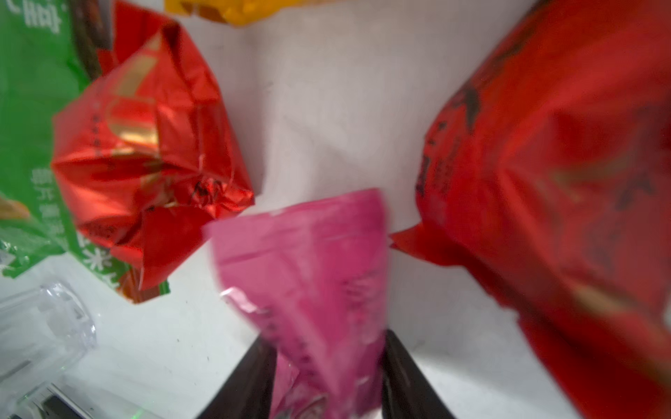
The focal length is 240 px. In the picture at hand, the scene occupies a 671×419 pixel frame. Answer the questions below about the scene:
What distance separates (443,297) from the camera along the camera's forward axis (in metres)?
0.082

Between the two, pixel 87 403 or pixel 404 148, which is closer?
pixel 404 148

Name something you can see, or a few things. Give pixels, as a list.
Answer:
- pink tea bag [311,271]

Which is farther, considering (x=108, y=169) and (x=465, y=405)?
(x=465, y=405)

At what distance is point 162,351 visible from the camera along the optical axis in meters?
0.162

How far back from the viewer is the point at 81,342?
0.611ft

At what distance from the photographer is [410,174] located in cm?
7.5

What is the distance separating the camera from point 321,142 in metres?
0.080

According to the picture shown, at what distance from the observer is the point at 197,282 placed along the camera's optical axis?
12.8 centimetres

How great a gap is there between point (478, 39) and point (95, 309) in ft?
0.892

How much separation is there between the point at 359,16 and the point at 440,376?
0.119 m

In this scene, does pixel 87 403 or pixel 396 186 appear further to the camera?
pixel 87 403

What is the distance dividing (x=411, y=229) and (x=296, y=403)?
0.227 ft

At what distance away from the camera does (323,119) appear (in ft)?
0.254

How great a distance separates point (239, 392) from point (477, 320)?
0.077 m

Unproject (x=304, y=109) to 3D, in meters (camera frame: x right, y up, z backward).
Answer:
(-0.008, 0.031, -0.078)

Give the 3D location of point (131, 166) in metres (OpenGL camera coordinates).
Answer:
(-0.051, 0.010, -0.061)

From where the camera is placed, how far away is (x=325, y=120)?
0.254 feet
